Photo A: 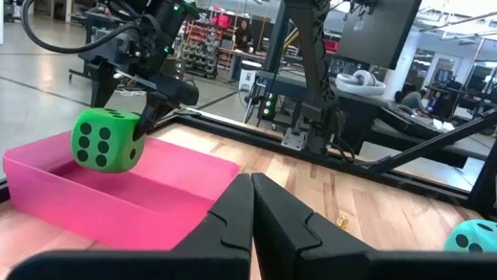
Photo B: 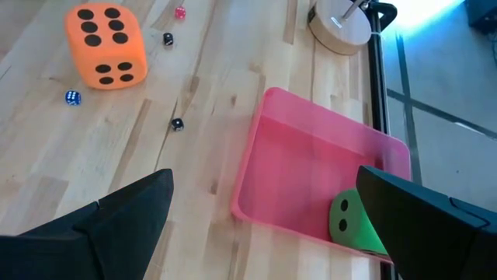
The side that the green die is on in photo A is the left.
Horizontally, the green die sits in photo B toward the right.
